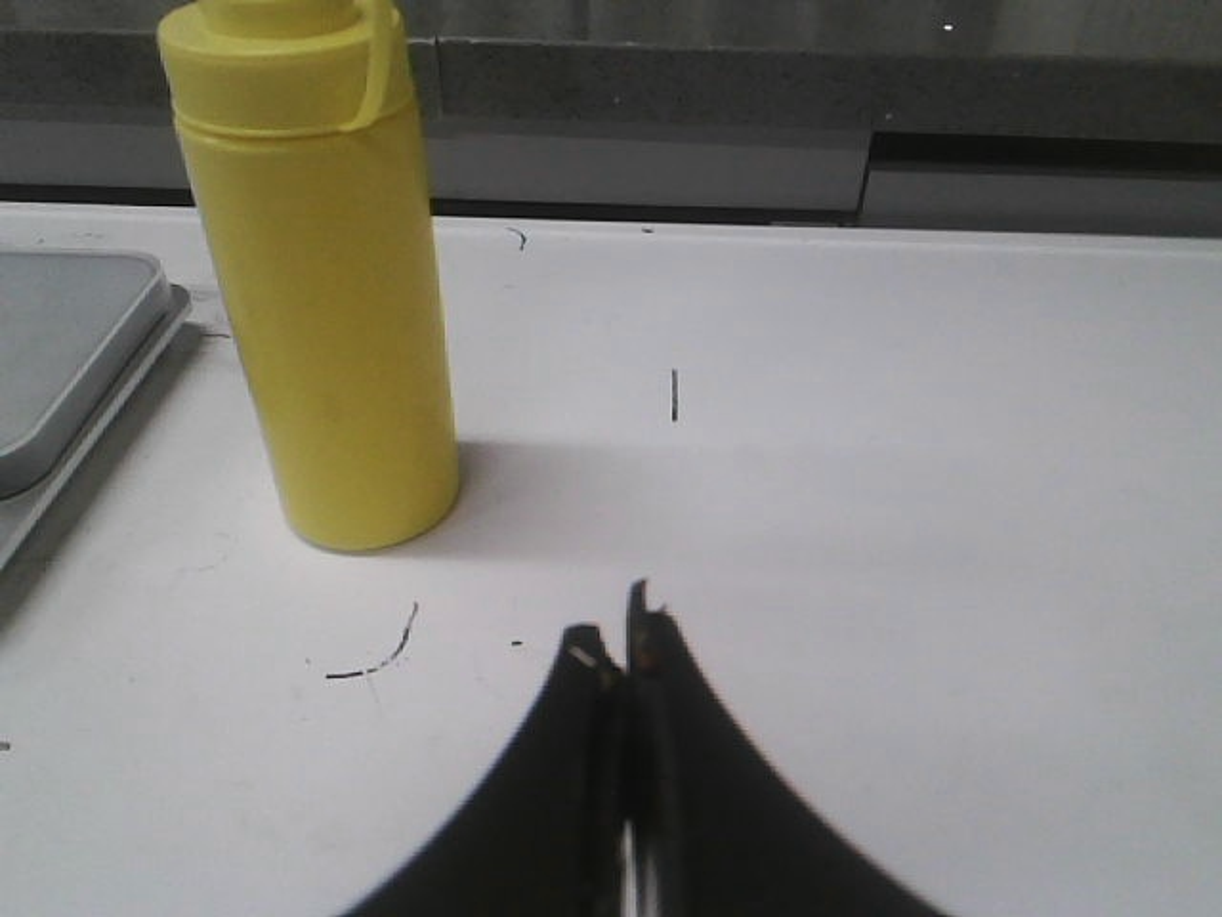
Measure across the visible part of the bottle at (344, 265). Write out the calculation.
Actual size ≈ 6.1 cm
Endpoints: (219, 287), (434, 250)
Size in the image = sqrt((434 - 219)^2 + (287 - 250)^2) = 218 px
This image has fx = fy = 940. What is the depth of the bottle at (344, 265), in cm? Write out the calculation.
Depth = focal length * actual size / size in the image = 940 * 6.1 / 218 = 26.3 cm
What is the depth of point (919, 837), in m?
0.243
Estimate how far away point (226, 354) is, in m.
0.416
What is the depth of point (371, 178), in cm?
24.5
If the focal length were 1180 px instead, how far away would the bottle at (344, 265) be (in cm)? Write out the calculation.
Depth = focal length * actual size / size in the image = 1180 * 6.1 / 218 = 33.0 cm
